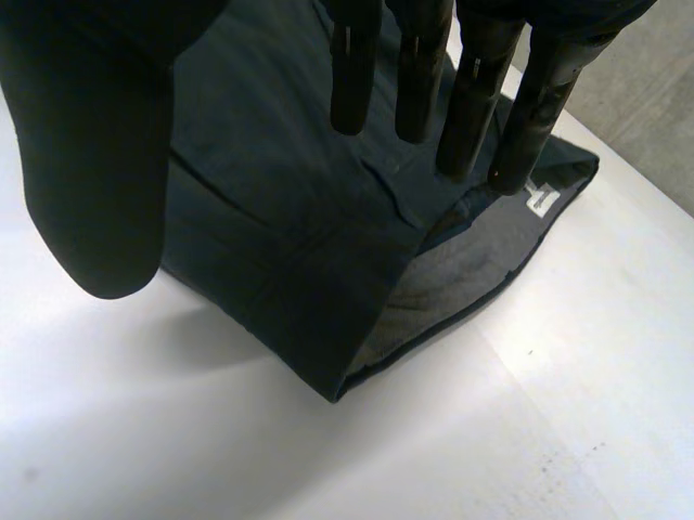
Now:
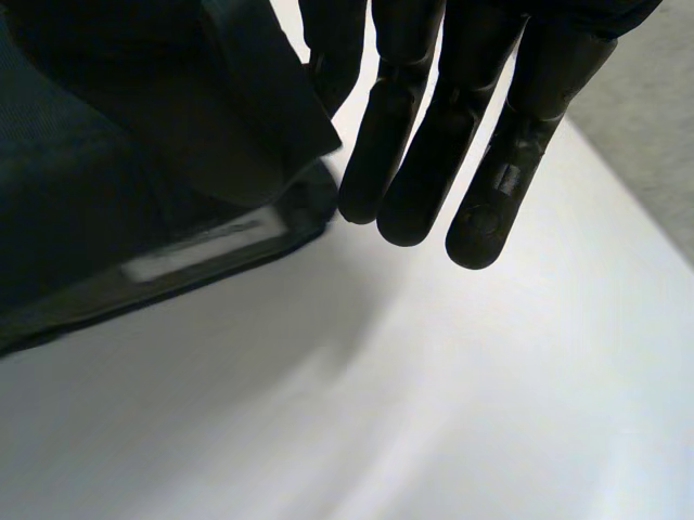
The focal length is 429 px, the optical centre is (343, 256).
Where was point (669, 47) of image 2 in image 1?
out of view
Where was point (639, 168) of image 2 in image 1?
out of view
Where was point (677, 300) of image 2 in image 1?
out of view
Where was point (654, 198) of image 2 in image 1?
out of view
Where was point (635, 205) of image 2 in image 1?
out of view
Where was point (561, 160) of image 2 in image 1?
out of view
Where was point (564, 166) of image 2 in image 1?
out of view
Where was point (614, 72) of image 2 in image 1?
out of view
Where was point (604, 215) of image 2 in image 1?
out of view
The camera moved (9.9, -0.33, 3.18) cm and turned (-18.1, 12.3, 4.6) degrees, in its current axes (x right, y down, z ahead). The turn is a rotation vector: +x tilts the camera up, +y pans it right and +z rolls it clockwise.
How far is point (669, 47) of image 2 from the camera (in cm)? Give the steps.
Same point in image 1: out of view, so can't triangulate
Depth by eye ~ 47.6 cm
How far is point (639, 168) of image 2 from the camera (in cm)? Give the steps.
Same point in image 1: out of view, so can't triangulate
Depth by eye ~ 53.9 cm
